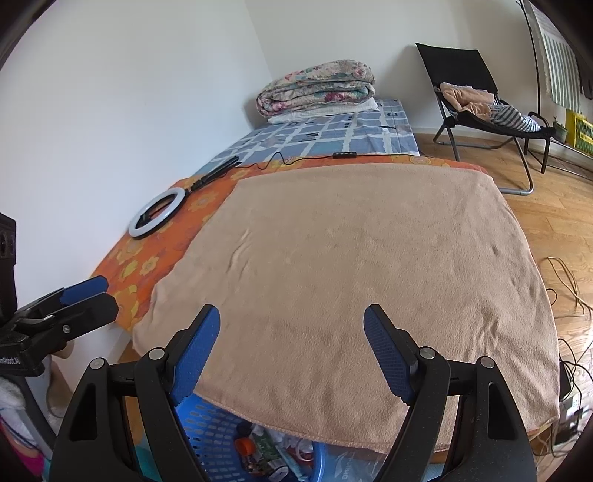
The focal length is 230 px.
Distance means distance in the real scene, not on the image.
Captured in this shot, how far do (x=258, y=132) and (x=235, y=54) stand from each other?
667 millimetres

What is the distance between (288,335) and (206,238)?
0.300 metres

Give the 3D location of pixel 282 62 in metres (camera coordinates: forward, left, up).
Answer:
(1.422, 0.080, 1.514)

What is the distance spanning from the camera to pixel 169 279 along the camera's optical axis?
15.68 inches

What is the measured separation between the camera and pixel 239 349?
26.6cm

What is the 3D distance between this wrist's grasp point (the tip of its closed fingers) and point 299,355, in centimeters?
14.5

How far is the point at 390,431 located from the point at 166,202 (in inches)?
34.57

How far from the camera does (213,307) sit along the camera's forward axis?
0.111 metres

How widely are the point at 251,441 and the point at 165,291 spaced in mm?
364

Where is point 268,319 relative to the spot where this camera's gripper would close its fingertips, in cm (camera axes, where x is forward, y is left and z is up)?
(15.8, 3.1, -5.9)

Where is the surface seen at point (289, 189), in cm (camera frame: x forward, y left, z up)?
(51.8, 0.6, 13.3)

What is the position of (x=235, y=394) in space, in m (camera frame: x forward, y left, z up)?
(0.219, 0.066, -0.172)

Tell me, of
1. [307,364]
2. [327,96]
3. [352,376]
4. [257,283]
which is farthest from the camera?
[327,96]

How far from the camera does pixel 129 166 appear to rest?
703 millimetres

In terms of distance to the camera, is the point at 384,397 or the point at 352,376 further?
the point at 352,376

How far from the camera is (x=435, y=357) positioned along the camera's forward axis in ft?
0.216

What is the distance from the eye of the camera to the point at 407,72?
44.66 inches

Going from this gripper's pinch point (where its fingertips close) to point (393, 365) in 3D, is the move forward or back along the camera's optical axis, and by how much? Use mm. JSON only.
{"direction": "back", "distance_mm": 55}

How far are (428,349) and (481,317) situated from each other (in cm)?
22.4

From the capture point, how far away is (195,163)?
103.1 centimetres

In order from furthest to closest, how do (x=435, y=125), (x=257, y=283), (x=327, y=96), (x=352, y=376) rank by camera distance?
(x=435, y=125)
(x=327, y=96)
(x=257, y=283)
(x=352, y=376)

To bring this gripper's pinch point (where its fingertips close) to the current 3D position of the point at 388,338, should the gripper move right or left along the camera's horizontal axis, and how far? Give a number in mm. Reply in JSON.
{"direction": "right", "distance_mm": 39}

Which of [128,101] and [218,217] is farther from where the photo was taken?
[128,101]

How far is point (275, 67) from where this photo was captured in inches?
57.88

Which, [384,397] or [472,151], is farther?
[472,151]

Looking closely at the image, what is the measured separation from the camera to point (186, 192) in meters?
0.712

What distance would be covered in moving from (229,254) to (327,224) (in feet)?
0.602
